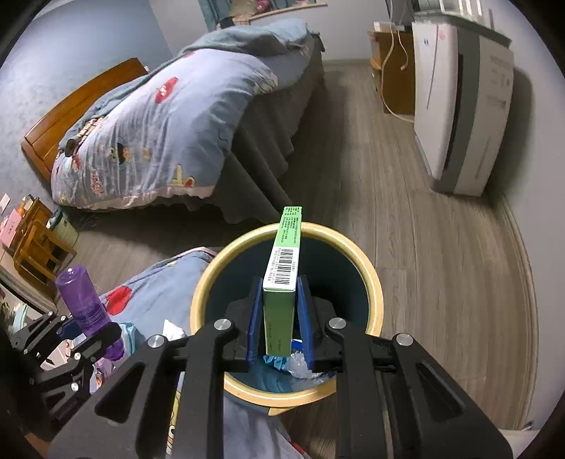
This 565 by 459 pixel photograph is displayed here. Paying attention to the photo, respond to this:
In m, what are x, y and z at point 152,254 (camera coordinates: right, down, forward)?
(-0.517, 0.095, 0.772)

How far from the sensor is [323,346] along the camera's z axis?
6.9 cm

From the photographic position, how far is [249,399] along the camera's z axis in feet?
0.632

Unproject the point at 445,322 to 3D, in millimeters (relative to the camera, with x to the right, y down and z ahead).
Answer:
(403, 223, 379)

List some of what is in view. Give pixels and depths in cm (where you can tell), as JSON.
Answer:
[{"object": "white air purifier", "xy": [463, 105]}, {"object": "blue cartoon quilt", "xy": [159, 133], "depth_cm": 38.6}, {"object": "green carton box", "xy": [284, 261], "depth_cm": 13.2}, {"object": "bottle", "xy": [83, 300]}]

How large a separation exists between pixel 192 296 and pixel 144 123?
44.6cm

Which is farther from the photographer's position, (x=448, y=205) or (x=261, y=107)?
(x=448, y=205)

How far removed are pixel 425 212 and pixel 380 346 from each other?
0.673 meters

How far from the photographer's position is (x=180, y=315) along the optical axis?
31.3cm

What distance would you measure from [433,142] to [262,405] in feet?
2.676

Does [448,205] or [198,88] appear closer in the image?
[198,88]

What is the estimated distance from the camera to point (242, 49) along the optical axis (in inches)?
16.25

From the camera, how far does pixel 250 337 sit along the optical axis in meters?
0.074

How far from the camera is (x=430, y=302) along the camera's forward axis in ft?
1.391

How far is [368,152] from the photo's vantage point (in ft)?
2.682

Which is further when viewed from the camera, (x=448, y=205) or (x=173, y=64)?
(x=448, y=205)

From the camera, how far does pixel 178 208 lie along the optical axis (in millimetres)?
903

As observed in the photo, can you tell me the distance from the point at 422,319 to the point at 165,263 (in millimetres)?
592
